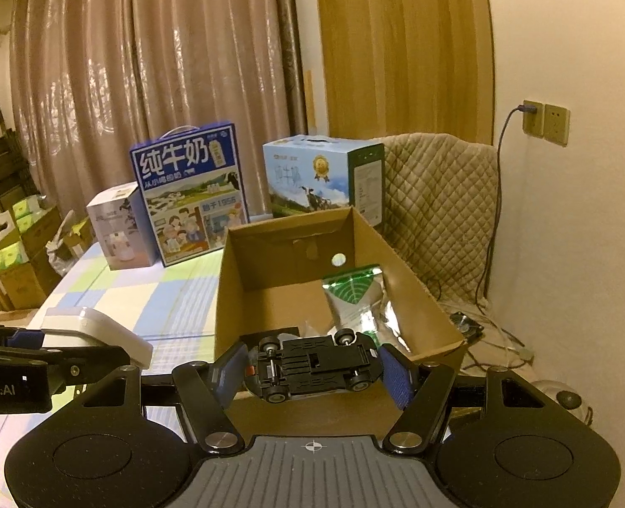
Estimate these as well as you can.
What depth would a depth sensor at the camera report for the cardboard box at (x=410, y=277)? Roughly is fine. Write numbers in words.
three hundred thirty-five millimetres
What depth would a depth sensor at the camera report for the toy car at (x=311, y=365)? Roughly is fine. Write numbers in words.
one hundred twenty-three millimetres
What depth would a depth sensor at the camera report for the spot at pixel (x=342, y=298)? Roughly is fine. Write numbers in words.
three hundred ninety-one millimetres
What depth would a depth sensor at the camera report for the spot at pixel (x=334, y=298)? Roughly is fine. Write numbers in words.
three hundred ninety-nine millimetres
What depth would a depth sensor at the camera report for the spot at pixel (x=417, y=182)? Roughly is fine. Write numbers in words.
seven hundred eighty-one millimetres
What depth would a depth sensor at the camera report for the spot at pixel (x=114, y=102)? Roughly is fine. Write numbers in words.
one thousand three hundred twenty-one millimetres
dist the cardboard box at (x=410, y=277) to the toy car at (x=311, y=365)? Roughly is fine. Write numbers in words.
two hundred thirty-eight millimetres
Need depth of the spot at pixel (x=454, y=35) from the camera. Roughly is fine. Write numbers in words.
six hundred forty millimetres
